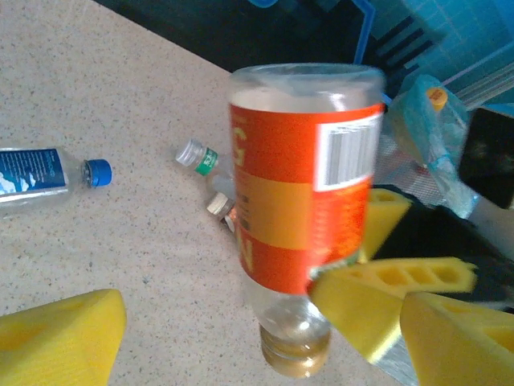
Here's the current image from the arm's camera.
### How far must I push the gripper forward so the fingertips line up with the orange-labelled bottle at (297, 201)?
31 mm

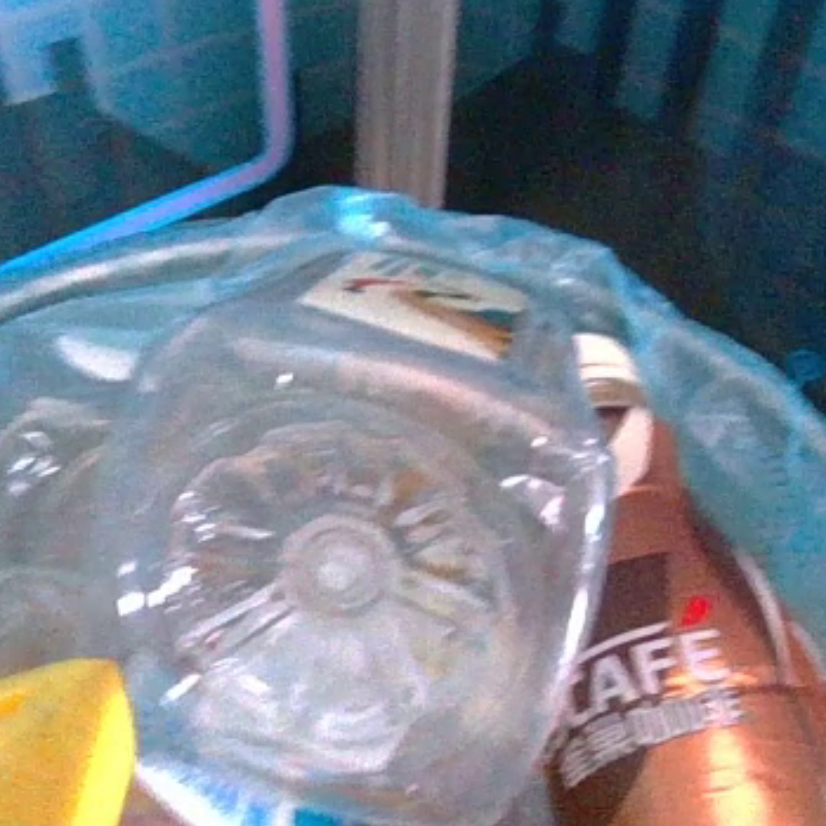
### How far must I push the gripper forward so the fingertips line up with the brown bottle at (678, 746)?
39 mm

